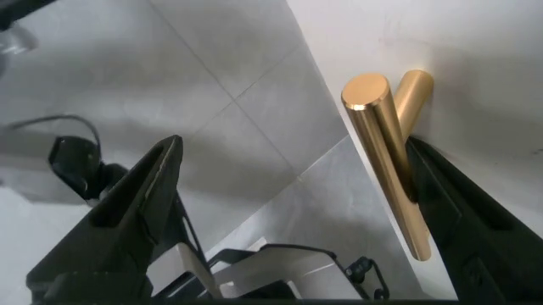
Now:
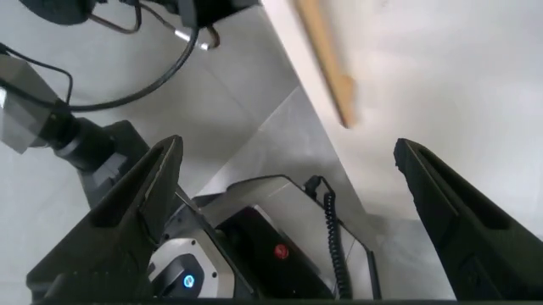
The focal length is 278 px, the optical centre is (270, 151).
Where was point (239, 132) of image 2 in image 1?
[277, 178]
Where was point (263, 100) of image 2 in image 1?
[307, 147]
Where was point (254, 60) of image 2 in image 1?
[301, 107]
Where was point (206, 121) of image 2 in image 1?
[243, 166]
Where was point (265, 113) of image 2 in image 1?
[307, 160]
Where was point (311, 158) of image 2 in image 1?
[355, 223]
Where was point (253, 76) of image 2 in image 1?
[298, 123]
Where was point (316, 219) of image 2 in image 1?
out of view
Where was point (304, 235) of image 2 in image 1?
out of view
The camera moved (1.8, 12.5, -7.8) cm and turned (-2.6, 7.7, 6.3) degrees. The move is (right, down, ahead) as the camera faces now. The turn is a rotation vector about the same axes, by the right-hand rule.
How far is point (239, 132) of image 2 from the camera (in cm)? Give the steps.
In image 1: (277, 178)
Lens distortion: small
Corrected for the turn = (277, 178) rotated by (2.6, -7.7, -6.3) degrees = (242, 167)
Disparity in y = 167 − 132 = 35 px
Pixels from centre = 167 − 151 = 16 px
Depth = (focal length × move down − pixels from centre × move ahead) / disparity = (278 × 12.5 − 16 × (-7.8)) / 35 = (3475 − (-124.8)) / 35 = 3599.8 / 35 = 102.9 cm
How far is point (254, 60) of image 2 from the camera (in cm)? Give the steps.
In image 1: (301, 107)
Lens distortion: small
Corrected for the turn = (301, 107) rotated by (2.6, -7.7, -6.3) degrees = (258, 93)
Disparity in y = 93 − 60 = 33 px
Pixels from centre = 93 − 151 = -58 px
Depth = (focal length × move down − pixels from centre × move ahead) / disparity = (278 × 12.5 − (-58) × (-7.8)) / 33 = (3475 − 452.4) / 33 = 3022.6 / 33 = 91.6 cm
